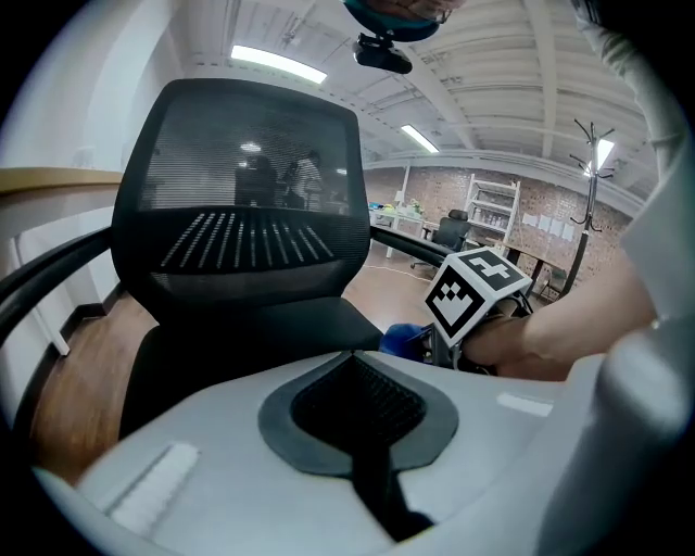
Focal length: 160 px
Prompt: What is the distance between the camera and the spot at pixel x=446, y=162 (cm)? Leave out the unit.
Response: 356.2

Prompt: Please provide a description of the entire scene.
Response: This is a wide-angle indoor view of an office-like room with a brick wall, a pale beamed ceiling and bright strip lights. A dark office chair stands in front of the camera, and a person's arm reaches in from the right beside a cube bearing black and white patterns. Shelving, a coat stand and further furniture are visible in the background.

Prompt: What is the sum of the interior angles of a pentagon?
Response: The interior angles of a simple pentagon add up to 540 degrees.

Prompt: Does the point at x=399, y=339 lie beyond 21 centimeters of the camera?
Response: Yes.

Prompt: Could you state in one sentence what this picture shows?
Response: The picture shows a fisheye view of an office chair in a workspace, with a person's arm and a pattern-covered cube to the right.

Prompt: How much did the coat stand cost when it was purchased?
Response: The photo cannot tell.

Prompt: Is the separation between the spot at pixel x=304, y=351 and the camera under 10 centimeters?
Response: No.

